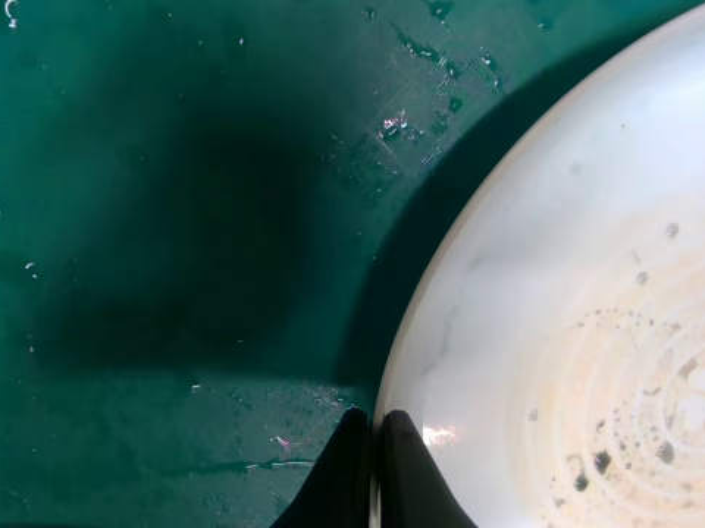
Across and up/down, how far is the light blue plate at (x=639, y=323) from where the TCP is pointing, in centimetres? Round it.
6 centimetres to the right; 1 centimetre up.
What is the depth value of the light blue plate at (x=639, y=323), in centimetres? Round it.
11 centimetres.
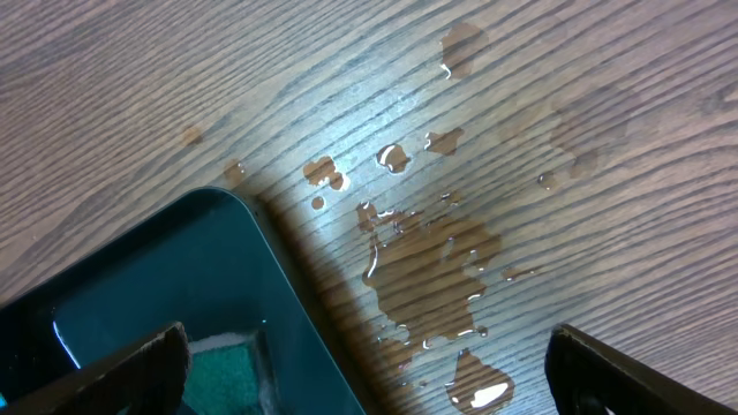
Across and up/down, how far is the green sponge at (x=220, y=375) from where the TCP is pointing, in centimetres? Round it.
8 centimetres to the left; 10 centimetres down.
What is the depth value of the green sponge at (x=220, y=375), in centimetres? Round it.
21 centimetres.
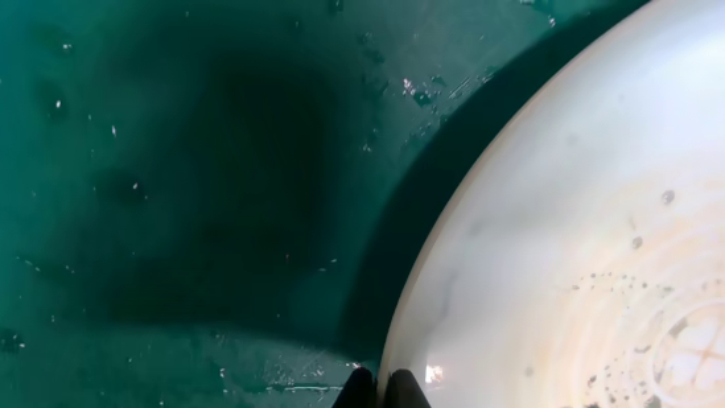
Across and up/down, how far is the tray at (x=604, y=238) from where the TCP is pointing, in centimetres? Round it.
6 centimetres to the right; 2 centimetres up.
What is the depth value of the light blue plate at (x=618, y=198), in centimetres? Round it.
11 centimetres.
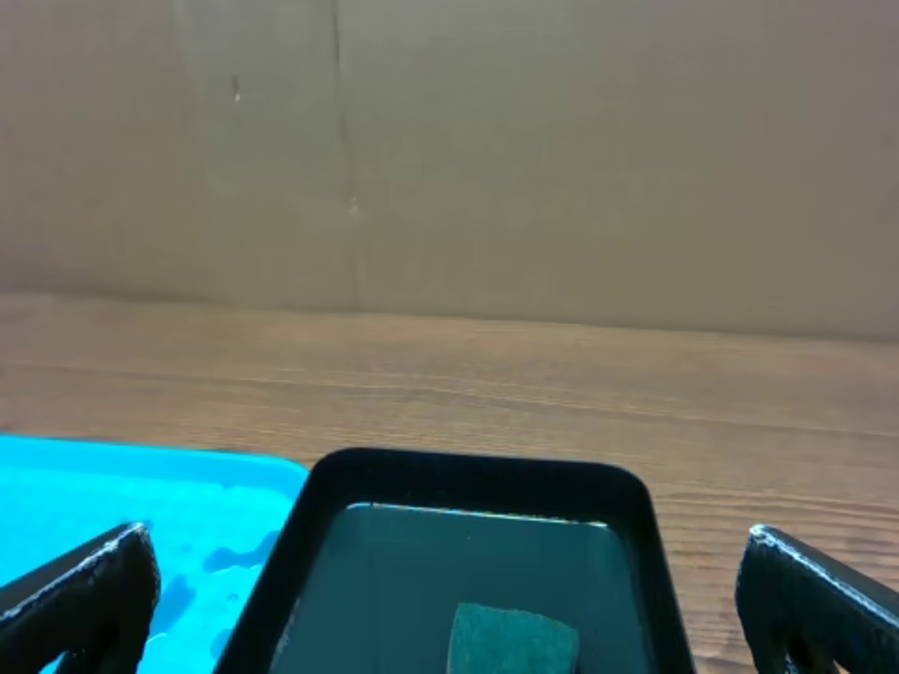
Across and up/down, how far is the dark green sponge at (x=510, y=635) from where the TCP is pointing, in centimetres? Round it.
3 centimetres to the right; 15 centimetres down.
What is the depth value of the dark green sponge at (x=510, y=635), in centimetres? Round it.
26 centimetres.
